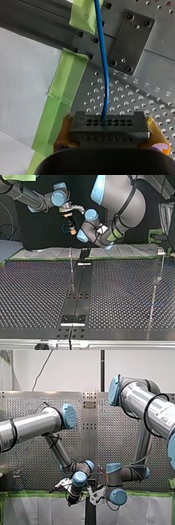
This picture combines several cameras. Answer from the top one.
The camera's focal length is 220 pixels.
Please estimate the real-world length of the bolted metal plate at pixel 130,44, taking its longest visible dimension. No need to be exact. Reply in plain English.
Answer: Around 99mm, longest side.
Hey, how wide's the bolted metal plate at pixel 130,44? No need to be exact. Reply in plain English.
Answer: I'd say 50mm.
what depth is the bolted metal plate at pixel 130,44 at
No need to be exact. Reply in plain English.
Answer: It's 376mm away.
